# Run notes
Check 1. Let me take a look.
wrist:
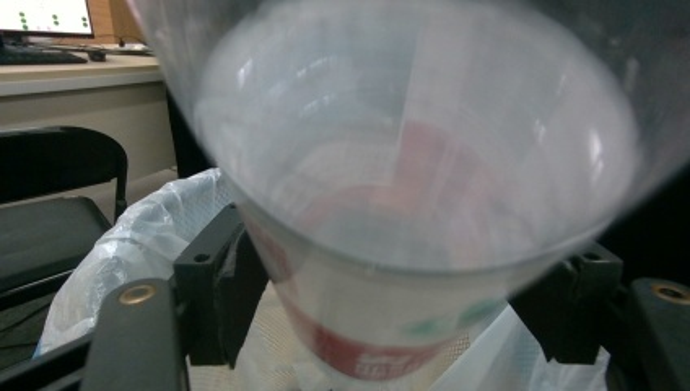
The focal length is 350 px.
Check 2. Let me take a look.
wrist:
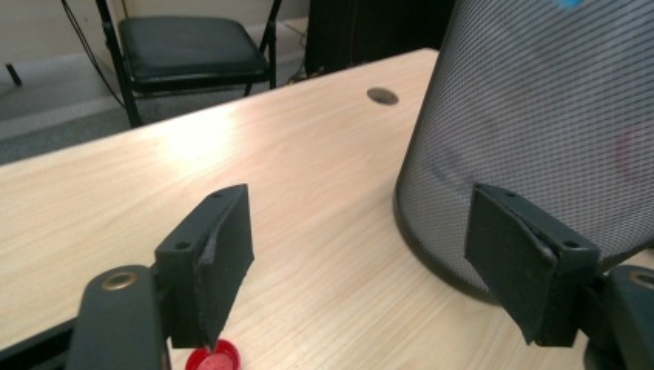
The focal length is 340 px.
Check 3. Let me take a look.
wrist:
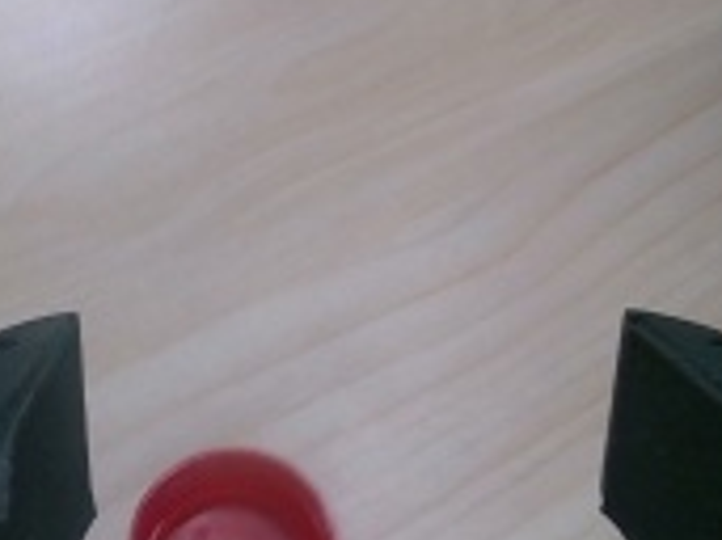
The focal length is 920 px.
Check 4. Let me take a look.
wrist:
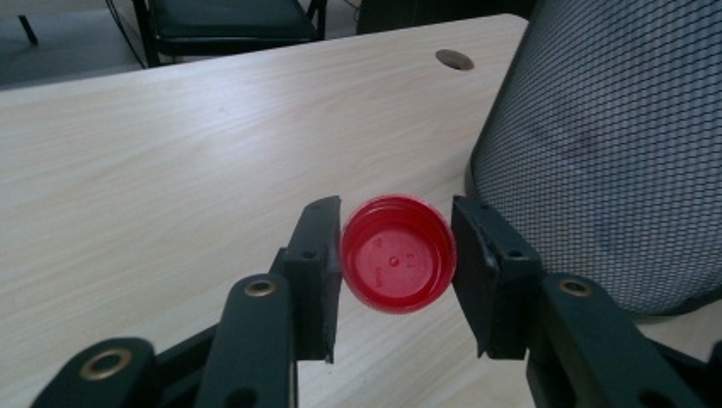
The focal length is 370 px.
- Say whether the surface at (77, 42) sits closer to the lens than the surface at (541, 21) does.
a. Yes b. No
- b
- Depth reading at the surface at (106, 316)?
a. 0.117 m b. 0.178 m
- b
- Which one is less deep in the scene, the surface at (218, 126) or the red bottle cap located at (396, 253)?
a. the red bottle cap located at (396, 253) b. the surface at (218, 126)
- a
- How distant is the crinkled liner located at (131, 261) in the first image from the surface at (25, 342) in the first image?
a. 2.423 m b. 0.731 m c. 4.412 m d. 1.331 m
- d
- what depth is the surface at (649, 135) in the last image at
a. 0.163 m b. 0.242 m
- a
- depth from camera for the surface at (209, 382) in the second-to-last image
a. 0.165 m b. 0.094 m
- a
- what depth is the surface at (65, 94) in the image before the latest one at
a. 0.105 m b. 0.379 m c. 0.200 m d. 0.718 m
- c
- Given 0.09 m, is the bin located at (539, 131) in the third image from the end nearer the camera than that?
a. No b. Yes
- a
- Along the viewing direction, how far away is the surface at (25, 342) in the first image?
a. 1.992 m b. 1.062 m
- b
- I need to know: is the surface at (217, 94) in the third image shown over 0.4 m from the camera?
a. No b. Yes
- a
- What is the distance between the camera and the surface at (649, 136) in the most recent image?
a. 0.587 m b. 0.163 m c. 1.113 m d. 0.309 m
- b
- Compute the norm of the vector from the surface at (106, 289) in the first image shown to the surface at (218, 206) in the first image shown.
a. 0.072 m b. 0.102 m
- b
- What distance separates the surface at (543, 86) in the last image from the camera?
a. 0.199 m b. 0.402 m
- a
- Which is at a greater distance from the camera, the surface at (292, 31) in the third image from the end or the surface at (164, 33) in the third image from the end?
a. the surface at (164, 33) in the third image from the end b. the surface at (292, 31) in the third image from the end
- b
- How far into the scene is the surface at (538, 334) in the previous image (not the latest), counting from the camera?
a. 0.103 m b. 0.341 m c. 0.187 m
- c
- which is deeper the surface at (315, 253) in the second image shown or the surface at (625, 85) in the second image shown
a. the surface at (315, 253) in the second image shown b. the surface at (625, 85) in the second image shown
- a
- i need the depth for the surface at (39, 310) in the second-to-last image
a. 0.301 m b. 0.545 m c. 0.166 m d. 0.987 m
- c
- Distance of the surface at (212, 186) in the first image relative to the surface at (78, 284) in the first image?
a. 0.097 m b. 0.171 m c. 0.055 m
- a
